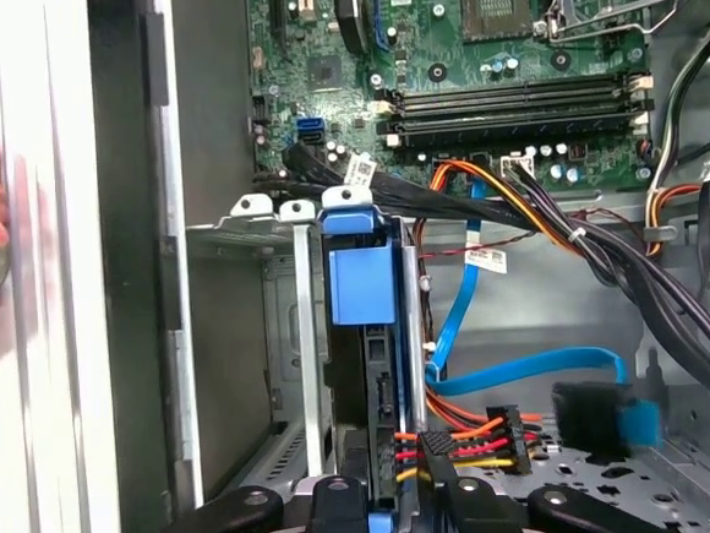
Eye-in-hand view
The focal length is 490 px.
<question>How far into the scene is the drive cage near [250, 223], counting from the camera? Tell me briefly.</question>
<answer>About 183 mm from the camera.</answer>
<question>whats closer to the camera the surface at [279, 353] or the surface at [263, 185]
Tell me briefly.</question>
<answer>I'd say the surface at [263, 185].</answer>
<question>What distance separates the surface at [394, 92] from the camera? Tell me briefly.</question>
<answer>The camera is 296 mm from the surface at [394, 92].</answer>
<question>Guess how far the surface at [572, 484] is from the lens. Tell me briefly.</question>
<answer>I'd estimate 235 mm.</answer>
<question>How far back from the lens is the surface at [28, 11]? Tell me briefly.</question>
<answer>Estimated at 361 mm.</answer>
